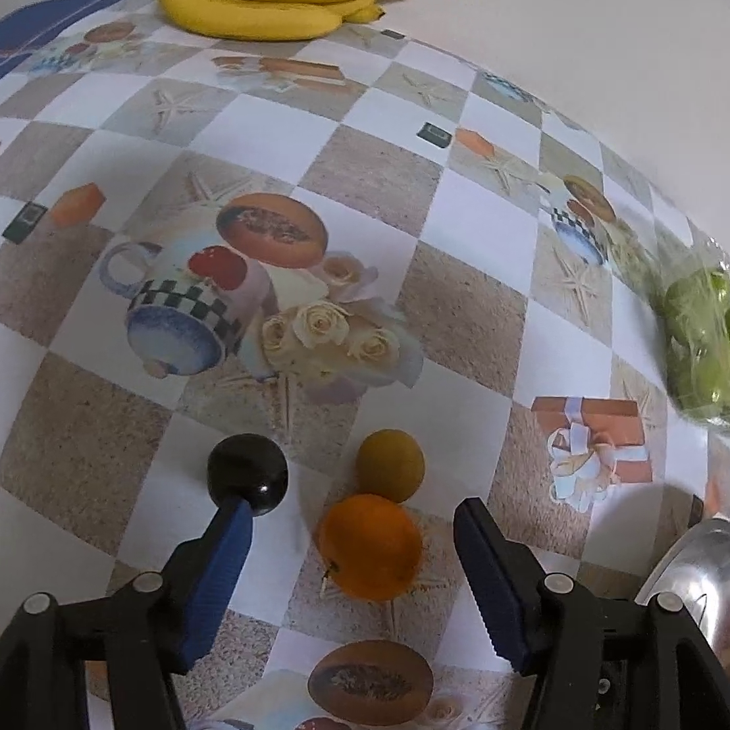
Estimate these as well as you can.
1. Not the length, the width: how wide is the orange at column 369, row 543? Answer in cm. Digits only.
3.1
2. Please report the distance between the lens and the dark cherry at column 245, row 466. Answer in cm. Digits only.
12.6
